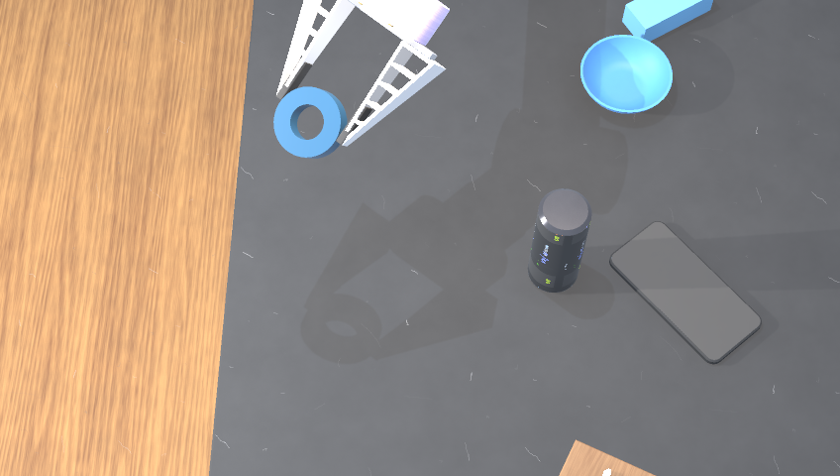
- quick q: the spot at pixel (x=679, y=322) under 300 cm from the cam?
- Yep
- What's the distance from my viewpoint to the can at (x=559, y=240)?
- ~176 cm
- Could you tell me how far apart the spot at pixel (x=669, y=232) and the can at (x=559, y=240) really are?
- ~18 cm
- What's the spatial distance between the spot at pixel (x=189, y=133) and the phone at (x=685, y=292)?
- ~102 cm
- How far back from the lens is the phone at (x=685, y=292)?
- ~186 cm
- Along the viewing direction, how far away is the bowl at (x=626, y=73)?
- ~199 cm
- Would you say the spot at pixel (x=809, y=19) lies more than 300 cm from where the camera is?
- Nope
